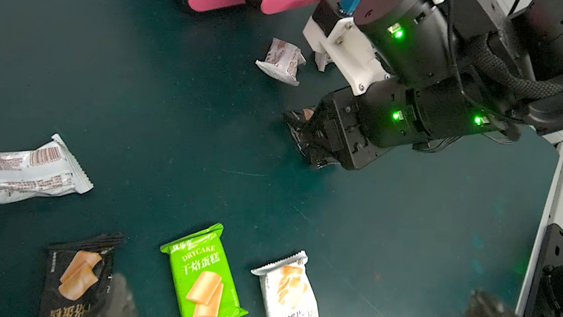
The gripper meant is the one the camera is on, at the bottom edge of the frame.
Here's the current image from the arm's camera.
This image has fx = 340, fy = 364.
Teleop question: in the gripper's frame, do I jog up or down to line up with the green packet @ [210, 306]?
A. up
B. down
B
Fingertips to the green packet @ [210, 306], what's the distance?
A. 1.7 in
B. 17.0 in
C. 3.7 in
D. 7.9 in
D
